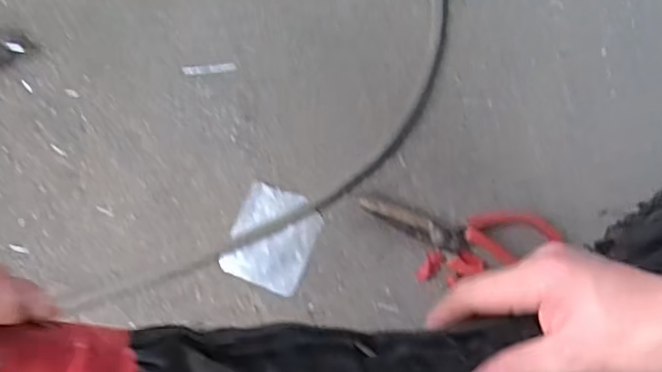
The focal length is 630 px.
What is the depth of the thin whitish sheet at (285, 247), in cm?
55.3
